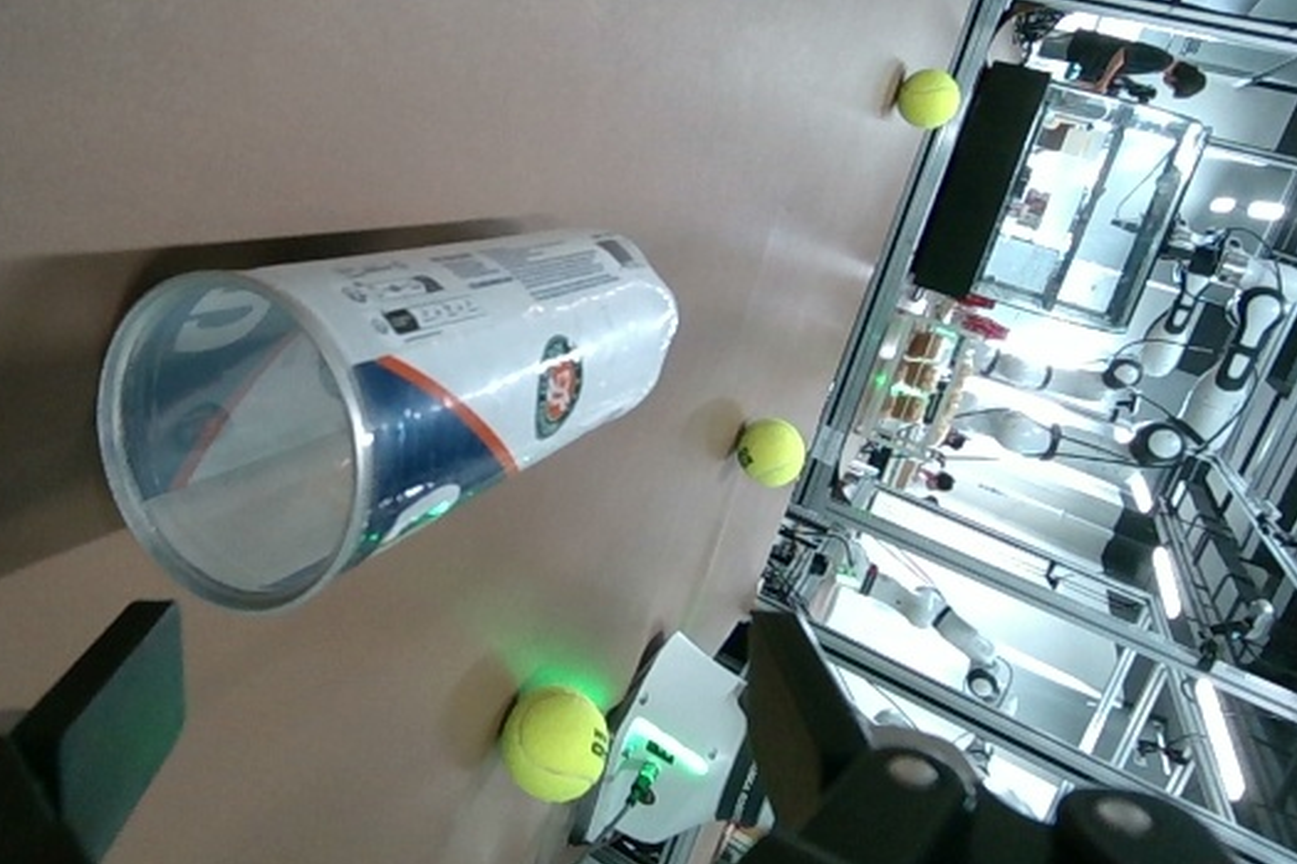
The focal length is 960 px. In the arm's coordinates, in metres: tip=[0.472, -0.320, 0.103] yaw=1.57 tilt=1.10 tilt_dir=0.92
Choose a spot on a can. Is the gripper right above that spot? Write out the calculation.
Can: at (449, 375)
Spot straight below the gripper: (49, 421)
Gap right in the image ~ 0.065 m
Gap up in the image ~ -0.007 m, after correcting for the viewing angle (in raw pixels, the point is above the landing spot)
Image right, in the arm's axes = (cos(yaw), sin(yaw)) = (cos(1.57), sin(1.57)) = (0.001, 1.000)
Image up, in the arm's axes = (-sin(yaw), cos(yaw)) = (-1.000, 0.001)
Move = gap right * image right + gap up * image up = 0.065 * (0.001, 1.000) + (-0.007) * (-1.000, 0.001) = (0.007, 0.065) m
Target = tip + move = (0.472, -0.320) + (0.007, 0.065) = (0.479, -0.255) m
Length of the move = sqrt(0.007**2 + 0.065**2) = 0.065 m
Lined up (within 0.02 m)? 0.065 >= 0.02, so no
